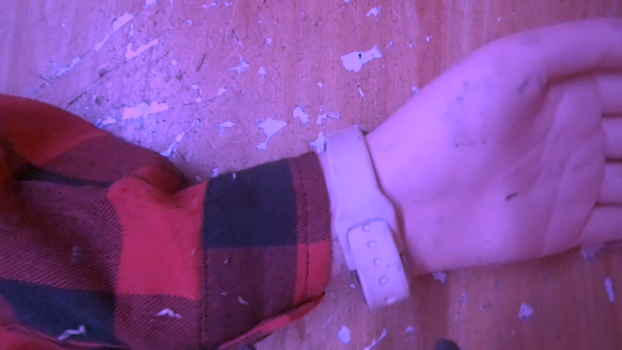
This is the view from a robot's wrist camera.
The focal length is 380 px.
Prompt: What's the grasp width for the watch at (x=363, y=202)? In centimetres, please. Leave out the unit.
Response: 2.1

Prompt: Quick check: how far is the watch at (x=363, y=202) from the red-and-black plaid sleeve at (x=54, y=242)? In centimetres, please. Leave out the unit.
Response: 9.4

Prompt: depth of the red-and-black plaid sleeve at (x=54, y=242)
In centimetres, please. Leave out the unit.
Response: 11.2

